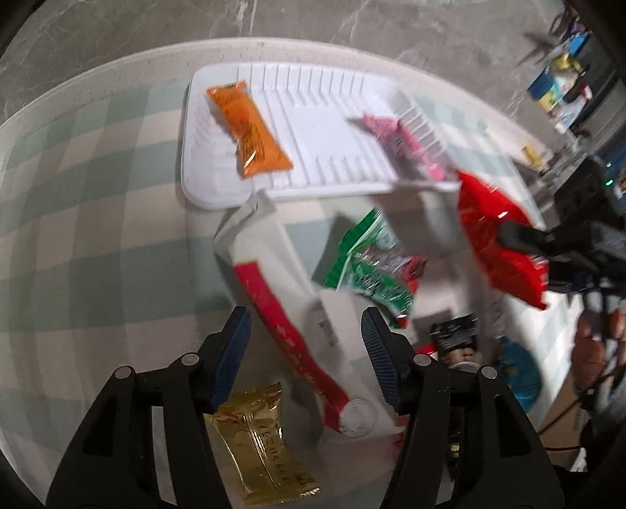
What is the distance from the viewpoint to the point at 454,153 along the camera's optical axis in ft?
0.945

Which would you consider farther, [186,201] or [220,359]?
[186,201]

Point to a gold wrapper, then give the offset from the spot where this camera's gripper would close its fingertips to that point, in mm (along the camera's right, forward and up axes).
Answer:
[260, 443], offset (-25, -30, -70)

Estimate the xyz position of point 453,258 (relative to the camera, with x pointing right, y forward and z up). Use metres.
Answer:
(0.147, 0.208, -0.007)

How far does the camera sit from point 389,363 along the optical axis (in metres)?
0.075

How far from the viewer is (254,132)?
0.178 metres

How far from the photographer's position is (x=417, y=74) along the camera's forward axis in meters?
0.271

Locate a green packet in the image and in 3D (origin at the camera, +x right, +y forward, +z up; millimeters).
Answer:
(368, 266), at (43, 162, -10)

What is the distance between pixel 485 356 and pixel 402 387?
19.7 centimetres

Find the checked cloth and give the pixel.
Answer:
[98,219]

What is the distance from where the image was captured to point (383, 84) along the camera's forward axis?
0.883 feet

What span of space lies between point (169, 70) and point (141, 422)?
0.313 metres

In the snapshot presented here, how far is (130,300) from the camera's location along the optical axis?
12.9 cm

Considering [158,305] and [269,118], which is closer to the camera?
[158,305]

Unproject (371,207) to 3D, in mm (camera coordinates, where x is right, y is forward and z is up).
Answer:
(58, 204, 39)

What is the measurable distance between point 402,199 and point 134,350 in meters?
0.255

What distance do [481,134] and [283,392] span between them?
557 millimetres

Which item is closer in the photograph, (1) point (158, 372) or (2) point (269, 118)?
(1) point (158, 372)

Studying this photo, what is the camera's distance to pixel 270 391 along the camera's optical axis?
11.6cm

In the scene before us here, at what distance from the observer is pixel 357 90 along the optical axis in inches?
10.65
